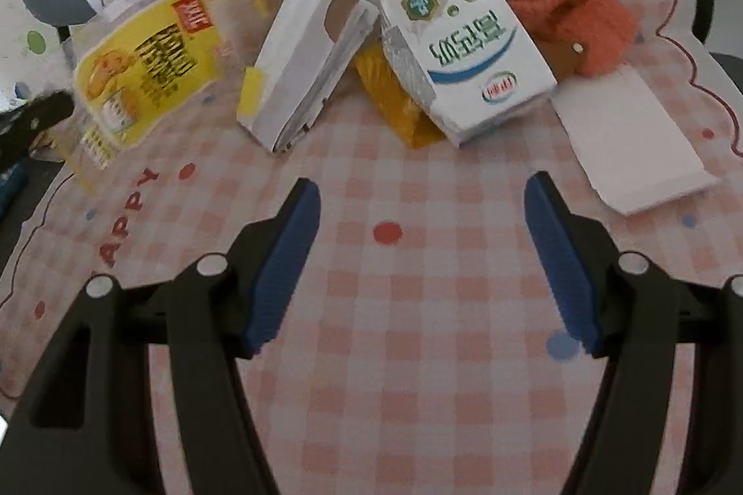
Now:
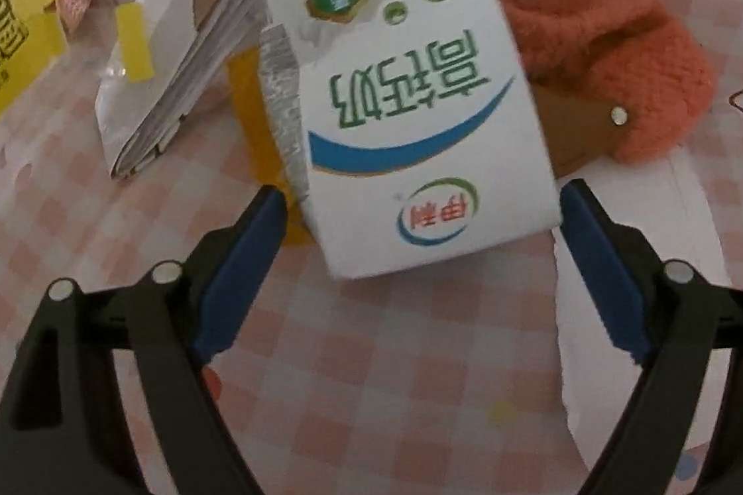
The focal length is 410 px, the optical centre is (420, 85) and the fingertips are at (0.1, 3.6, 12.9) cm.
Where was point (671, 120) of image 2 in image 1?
[612, 47]
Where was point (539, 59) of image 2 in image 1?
[526, 27]
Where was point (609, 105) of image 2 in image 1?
[570, 43]
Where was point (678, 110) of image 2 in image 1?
[615, 41]
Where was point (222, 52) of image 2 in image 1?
[348, 56]
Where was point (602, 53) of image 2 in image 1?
[560, 18]
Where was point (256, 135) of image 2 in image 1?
[383, 95]
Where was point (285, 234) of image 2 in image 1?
[414, 142]
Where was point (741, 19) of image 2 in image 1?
out of view
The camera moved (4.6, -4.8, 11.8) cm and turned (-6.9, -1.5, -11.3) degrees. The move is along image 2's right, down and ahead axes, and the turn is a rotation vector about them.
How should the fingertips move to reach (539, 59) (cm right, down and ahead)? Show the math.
Same point in image 1: (526, 27)
Lens distortion: small
Corrected for the turn = (526, 27) rotated by (6.9, 1.5, 11.3) degrees = (554, -1)
Shift in y = -1 - 59 = -60 px
Pixels from centre = -1 - 85 = -86 px
Depth = (focal length * move down - pixels from centre * move ahead) / shift = (410 * (-4.8) - (-86) * 11.8) / (-60) = (-1968 - (-1014.8)) / (-60) = -953.2 / (-60) = 15.9 cm
Right of the camera ≈ 4.8 cm
Down from the camera ≈ -1.0 cm
Offset = (right, down, depth) - fingertips = (4.8, -1.0, 15.9) - (0.1, 3.6, 12.9) = (4.7, -4.6, 3.0) cm
Between the fingers? no
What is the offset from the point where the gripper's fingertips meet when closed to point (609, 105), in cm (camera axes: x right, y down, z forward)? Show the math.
Same point in image 1: (570, 43)
Lens distortion: noticeable, but triangulation still works here
Corrected for the turn = (570, 43) rotated by (6.9, 1.5, 11.3) degrees = (595, 24)
Shift in y = 24 - 105 = -81 px
Pixels from centre = 24 - 85 = -61 px
Depth = (focal length * move down - pixels from centre * move ahead) / shift = (410 * (-4.8) - (-61) * 11.8) / (-81) = (-1968 - (-719.8)) / (-81) = -1248.2 / (-81) = 15.4 cm
Right of the camera ≈ 7.7 cm
Down from the camera ≈ 0.8 cm
Offset = (right, down, depth) - fingertips = (7.7, 0.8, 15.4) - (0.1, 3.6, 12.9) = (7.6, -2.8, 2.5) cm
Between the fingers? no
